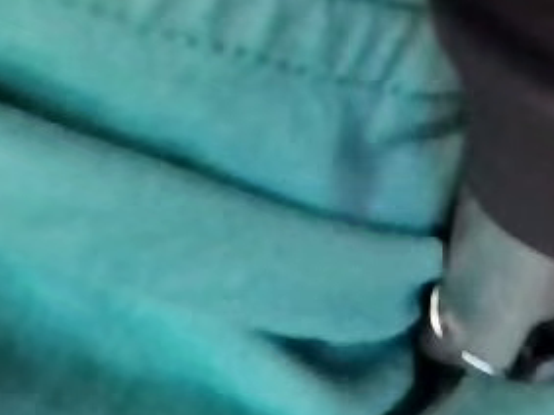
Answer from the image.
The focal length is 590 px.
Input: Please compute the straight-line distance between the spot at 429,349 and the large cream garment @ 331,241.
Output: I can't see the large cream garment here.
Input: Say whether the spot at 126,75 is located less than 4 centimeters from the camera that shot this. Answer yes or no.
Output: No.
Input: Where in the image do you see the teal garment, and how far from the camera (in cm)?
Output: 55,228, 7.8 centimeters
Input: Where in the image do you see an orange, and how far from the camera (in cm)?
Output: I don't see an orange.
